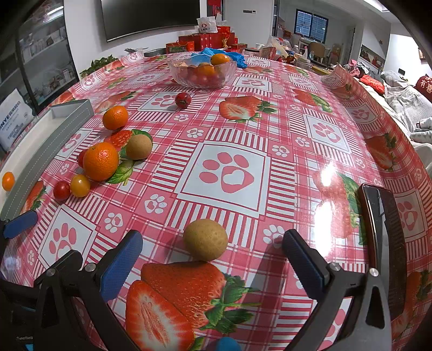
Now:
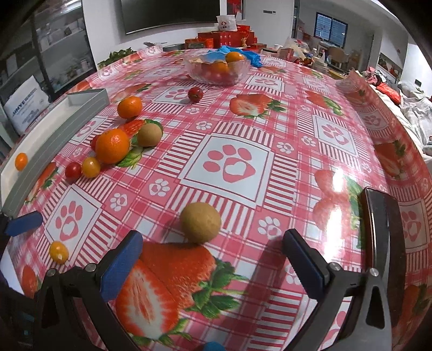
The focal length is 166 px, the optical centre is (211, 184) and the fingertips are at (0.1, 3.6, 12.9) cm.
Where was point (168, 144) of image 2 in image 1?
[160, 156]
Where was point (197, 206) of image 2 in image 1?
[200, 222]
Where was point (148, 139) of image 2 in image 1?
[138, 151]
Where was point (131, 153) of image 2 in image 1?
[120, 168]
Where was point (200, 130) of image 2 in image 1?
[191, 138]
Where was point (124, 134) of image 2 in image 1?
[112, 147]
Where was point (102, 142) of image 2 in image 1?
[89, 157]
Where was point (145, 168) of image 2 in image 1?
[138, 183]
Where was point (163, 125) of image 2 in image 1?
[152, 134]
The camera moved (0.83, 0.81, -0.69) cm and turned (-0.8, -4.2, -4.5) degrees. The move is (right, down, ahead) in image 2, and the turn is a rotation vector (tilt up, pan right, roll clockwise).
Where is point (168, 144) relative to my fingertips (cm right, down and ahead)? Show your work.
In image 1: (160, 156)
Lens distortion: small
With the camera's turn undone = (160, 156) rotated by (0.8, 4.2, 4.5) degrees = (175, 151)
Shift in x = 175 − 168 = 7 px, too small to triangulate
Estimated depth ≈ 17.1 cm
Right of the camera ≈ -4.6 cm
Down from the camera ≈ -4.3 cm
From the fingertips = (right, down, depth) − fingertips = (-4.6, -4.3, 17.1) − (0.1, 3.6, 12.9) = (-4.7, -7.9, 4.2) cm
Would closing now pinch that exact spot? no
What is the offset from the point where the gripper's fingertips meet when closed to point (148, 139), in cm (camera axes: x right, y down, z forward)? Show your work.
In image 1: (138, 151)
Lens distortion: small
With the camera's turn undone = (138, 151) rotated by (0.8, 4.2, 4.5) degrees = (155, 145)
Shift in x = 155 − 148 = 7 px, too small to triangulate
Estimated depth ≈ 15.8 cm
Right of the camera ≈ -6.5 cm
Down from the camera ≈ -4.6 cm
From the fingertips = (right, down, depth) − fingertips = (-6.5, -4.6, 15.8) − (0.1, 3.6, 12.9) = (-6.6, -8.2, 2.9) cm
Would closing now pinch that exact spot? no
